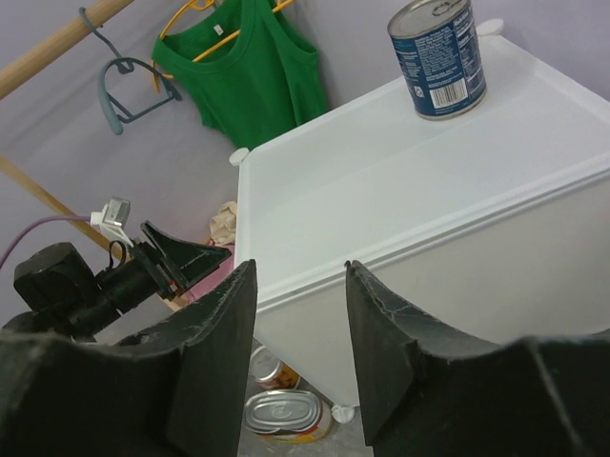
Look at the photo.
**Estimate the camera's range to the spot at pixel <426, 49>. [millimetres]**
376 mm

**What is the true 3D distance from the spot at pixel <397, 21> to the spot at pixel <371, 13>, in millimetres?**
270 mm

**How far away does the spot at pixel <371, 13> sit from the point where this was shot, in millimetres?**
634 mm

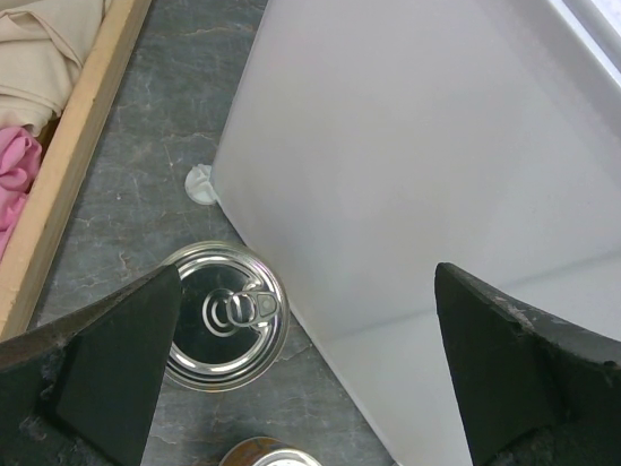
**Estimate the camera's range to the spot at pixel <416, 320>. [millimetres]**
240 mm

**What is the true 3D distance from the spot at pixel <533, 88> to the spot at pixel <160, 439>, in millimetres?**
320 mm

**How far away does the spot at pixel <160, 439> sit from the point where this was shot, in millimetres?**
319 mm

